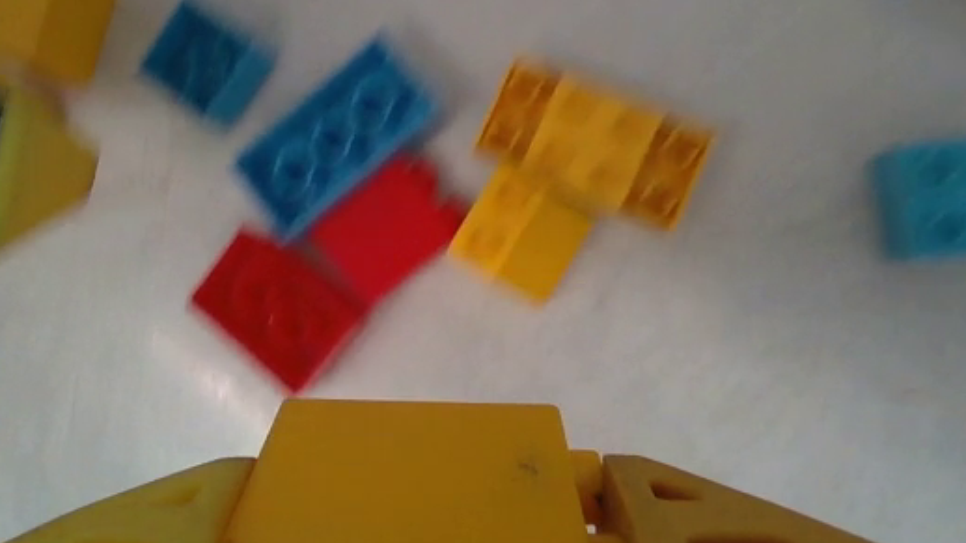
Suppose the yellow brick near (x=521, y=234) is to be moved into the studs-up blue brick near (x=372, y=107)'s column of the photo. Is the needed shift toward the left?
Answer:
Yes.
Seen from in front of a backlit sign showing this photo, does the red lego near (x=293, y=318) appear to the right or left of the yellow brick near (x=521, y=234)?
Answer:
Left.
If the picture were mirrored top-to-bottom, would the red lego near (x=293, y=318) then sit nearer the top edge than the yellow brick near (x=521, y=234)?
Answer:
Yes.
